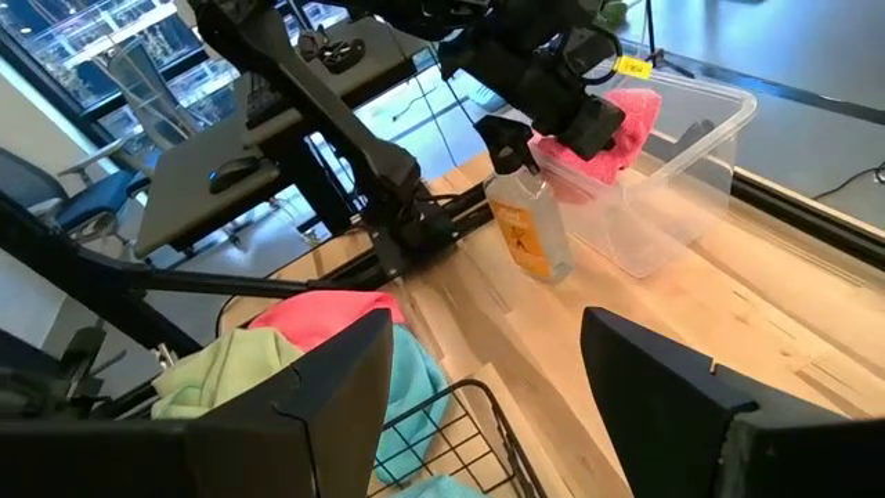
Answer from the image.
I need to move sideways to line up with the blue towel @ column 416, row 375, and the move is 5.0 cm left.
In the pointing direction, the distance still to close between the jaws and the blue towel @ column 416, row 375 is 33.0 cm.
